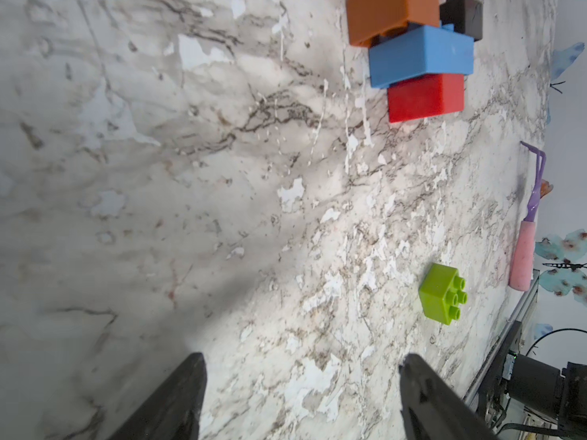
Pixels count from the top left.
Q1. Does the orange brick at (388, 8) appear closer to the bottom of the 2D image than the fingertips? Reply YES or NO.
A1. NO.

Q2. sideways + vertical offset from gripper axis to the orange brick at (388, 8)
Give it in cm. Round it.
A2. It's 4 cm to the right and 11 cm up.

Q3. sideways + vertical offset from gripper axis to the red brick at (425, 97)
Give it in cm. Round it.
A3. To line the gripper up with the red brick at (425, 97) in its own frame, it should move 7 cm to the right and 7 cm up.

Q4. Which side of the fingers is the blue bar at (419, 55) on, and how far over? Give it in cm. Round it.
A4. Maybe 6 cm to the right.

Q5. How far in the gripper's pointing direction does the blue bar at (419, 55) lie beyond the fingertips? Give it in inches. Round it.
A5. Around 3 in to go.

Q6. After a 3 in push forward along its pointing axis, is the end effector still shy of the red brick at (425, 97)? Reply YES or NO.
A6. YES

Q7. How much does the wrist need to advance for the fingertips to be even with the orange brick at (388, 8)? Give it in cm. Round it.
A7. About 8 cm.

